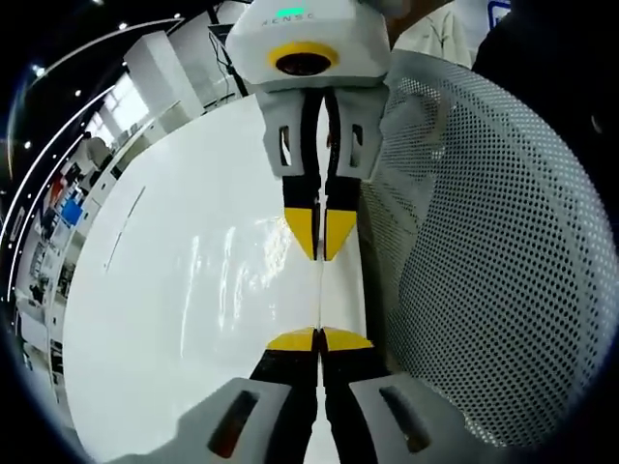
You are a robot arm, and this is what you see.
camera-nearest of the surface at (218, 202) and the surface at (227, 245): surface at (227, 245)
sensor-to-surface at (203, 73) distance (mm): 3107
the white table located at (184, 290) z distance from camera (mm): 223
the surface at (277, 333)-to-surface at (161, 128) depth gap (mm): 2012
